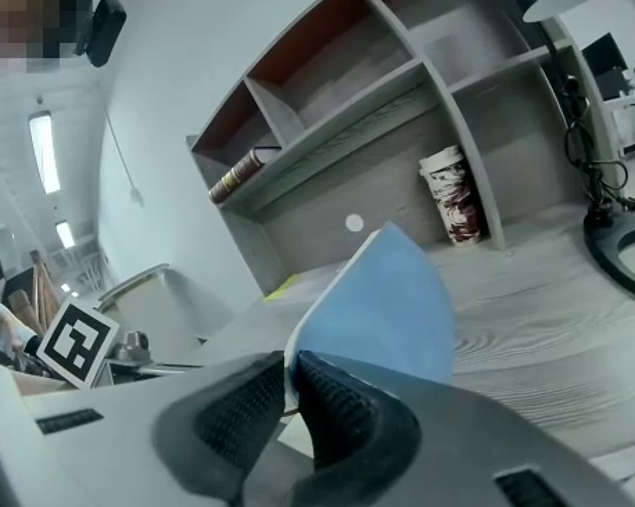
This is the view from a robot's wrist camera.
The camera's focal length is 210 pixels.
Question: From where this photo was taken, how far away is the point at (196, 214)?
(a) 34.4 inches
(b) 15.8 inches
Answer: a

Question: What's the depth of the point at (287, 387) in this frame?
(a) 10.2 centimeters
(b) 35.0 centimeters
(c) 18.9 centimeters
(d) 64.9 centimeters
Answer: a

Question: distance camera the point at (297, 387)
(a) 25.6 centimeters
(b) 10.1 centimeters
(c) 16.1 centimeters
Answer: b

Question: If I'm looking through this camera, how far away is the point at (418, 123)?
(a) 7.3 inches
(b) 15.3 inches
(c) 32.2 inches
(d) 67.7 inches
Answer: b

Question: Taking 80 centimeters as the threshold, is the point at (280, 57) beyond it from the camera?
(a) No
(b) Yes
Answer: a

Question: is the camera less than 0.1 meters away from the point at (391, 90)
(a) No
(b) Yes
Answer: a

